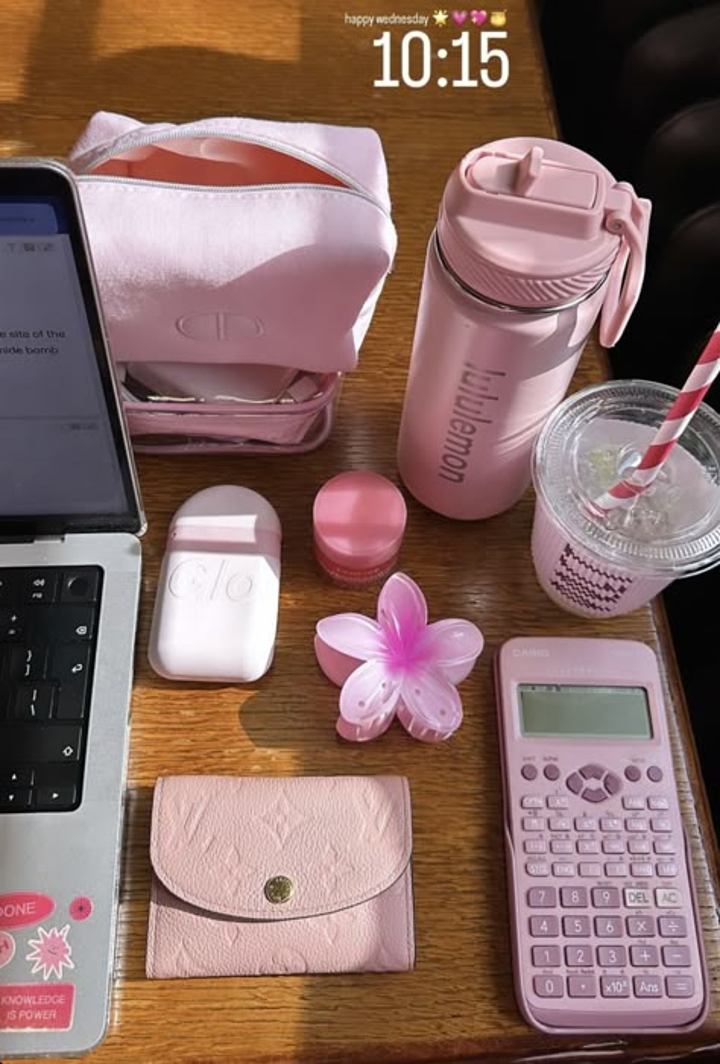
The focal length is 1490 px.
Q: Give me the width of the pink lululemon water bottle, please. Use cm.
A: 8.4
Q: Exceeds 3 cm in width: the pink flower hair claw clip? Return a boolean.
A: true
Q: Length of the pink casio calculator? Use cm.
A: 17.6
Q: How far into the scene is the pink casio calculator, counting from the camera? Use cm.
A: 66.2
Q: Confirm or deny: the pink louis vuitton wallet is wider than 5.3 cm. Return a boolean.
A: true
